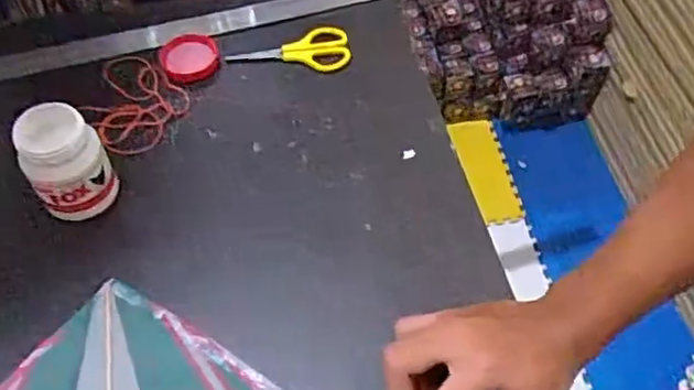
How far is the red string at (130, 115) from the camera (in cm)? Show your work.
Opposite edges: (164, 74), (101, 140)
Real size: about 8.4 cm
Apparent size = sqrt((164 - 101)^2 + (140 - 74)^2) = 91 px
Focal length: about 690 px
Distance from the camera = focal length * real size / apparent size = 690 * 8.4 / 91 = 63.7 cm
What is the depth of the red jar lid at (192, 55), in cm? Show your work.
Opposite edges: (158, 58), (220, 58)
Real size: about 5.8 cm
Apparent size = 220 - 158 = 62 px
Distance from the camera = focal length * real size / apparent size = 690 * 5.8 / 62 = 64.5 cm
